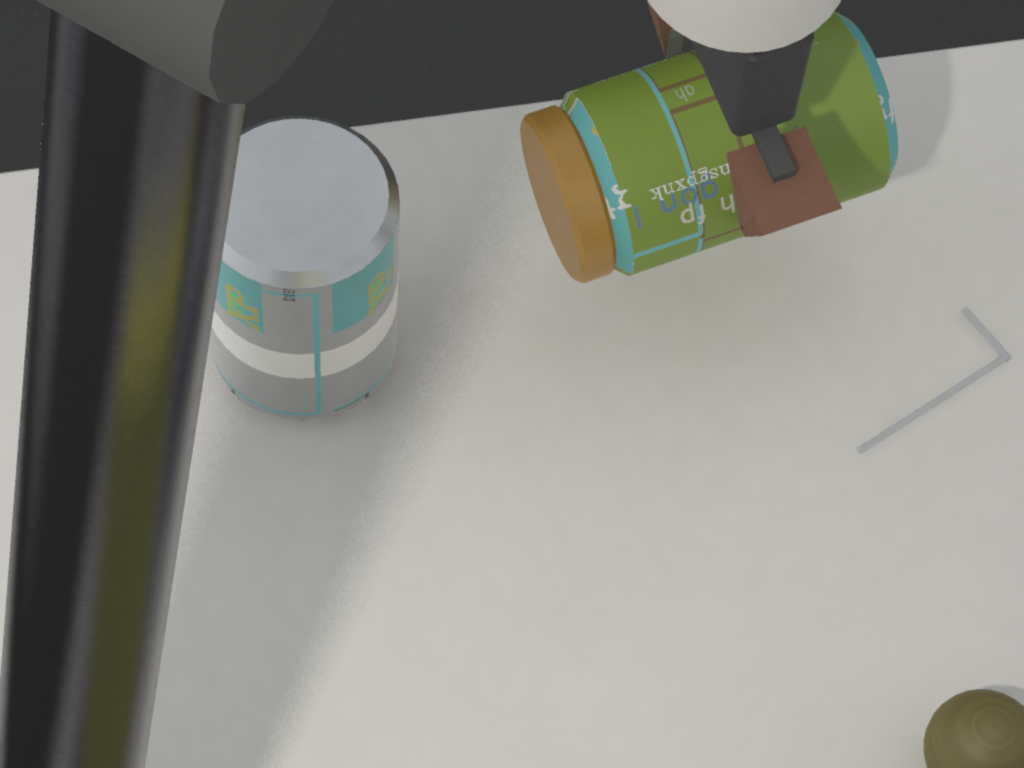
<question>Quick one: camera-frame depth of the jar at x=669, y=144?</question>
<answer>Approximately 1.001 meters.</answer>
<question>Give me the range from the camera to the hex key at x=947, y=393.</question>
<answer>About 1.074 meters.</answer>
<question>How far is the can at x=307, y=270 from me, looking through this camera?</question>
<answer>Looks like 0.962 meters.</answer>
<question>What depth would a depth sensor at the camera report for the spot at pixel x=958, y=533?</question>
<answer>1.047 meters.</answer>
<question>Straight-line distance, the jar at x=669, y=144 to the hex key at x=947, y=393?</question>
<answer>Roughly 0.165 meters.</answer>
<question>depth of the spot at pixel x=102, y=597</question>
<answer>0.628 meters.</answer>
